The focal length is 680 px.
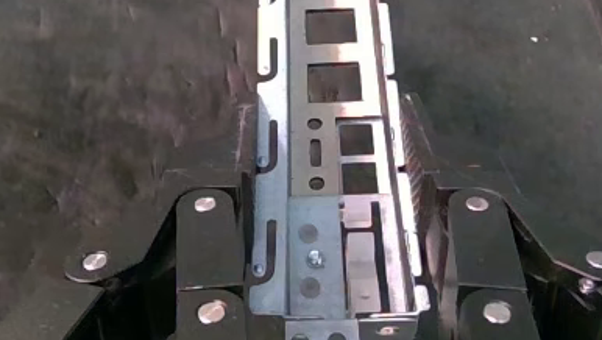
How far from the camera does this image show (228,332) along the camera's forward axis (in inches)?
3.62

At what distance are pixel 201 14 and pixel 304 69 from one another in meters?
0.047

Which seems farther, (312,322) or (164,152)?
(164,152)

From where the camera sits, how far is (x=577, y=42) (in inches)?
11.38

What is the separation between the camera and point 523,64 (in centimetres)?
26.5

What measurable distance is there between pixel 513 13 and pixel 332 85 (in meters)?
0.141

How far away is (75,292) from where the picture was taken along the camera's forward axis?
0.325 ft

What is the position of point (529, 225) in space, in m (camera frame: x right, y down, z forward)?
(0.039, 0.009, 0.118)

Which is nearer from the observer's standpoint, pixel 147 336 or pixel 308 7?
pixel 147 336

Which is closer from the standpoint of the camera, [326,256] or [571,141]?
[326,256]

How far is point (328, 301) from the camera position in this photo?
138mm

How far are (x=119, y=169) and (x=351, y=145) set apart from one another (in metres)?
0.055

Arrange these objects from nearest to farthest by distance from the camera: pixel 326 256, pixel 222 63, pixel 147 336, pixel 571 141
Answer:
pixel 147 336, pixel 326 256, pixel 222 63, pixel 571 141

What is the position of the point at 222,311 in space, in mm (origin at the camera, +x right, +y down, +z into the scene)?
(-11, 19, 96)

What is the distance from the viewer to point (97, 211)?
15.4cm

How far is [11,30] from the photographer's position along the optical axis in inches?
6.36

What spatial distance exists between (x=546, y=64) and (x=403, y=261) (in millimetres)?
164

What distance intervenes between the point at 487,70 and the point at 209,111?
120 millimetres

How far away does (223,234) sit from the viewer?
112 millimetres

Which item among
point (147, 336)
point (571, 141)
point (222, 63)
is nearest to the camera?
point (147, 336)

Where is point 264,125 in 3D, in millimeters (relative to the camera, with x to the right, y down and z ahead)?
(-9, -10, 157)

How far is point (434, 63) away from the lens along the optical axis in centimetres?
23.9

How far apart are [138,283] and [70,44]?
0.086m
